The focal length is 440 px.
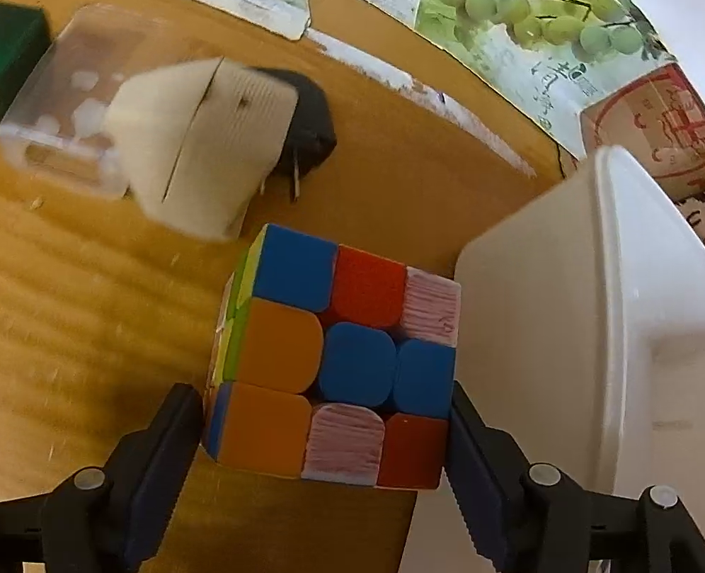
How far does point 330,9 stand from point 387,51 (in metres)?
0.039

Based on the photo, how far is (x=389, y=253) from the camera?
0.592 ft

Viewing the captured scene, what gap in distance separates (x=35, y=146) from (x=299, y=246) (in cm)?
8.9

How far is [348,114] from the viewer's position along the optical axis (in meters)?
0.188

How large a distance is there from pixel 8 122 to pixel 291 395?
4.58 inches

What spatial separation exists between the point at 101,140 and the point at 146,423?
88mm

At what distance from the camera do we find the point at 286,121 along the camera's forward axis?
0.100 metres

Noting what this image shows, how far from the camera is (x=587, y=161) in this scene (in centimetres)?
12.7

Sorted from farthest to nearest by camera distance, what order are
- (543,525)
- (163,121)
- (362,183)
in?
(362,183), (163,121), (543,525)

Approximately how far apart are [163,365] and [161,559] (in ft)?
0.219

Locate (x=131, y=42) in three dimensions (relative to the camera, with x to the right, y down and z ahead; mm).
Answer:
(-74, -84, 118)

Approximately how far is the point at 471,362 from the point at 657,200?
103 mm

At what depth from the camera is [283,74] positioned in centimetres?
14.8

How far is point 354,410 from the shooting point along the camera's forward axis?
9.5 centimetres

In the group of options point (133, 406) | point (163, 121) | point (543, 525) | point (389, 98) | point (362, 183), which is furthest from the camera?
point (389, 98)

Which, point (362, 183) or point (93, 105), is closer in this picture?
point (93, 105)

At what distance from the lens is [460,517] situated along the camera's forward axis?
129 millimetres

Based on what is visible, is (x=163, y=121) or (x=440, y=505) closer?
(x=163, y=121)

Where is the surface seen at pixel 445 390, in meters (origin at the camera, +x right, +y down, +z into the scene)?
(0.023, 0.026, 0.104)

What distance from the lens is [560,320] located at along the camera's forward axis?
121 millimetres

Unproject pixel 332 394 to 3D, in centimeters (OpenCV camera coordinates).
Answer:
(-0.4, 2.4, 9.5)

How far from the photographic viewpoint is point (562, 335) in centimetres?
11.9
